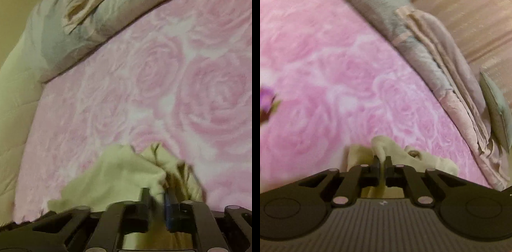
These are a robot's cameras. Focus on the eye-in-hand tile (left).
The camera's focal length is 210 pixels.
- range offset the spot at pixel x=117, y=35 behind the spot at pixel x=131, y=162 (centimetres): 33
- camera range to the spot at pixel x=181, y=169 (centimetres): 19
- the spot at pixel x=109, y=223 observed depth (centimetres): 8
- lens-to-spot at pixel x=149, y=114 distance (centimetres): 27
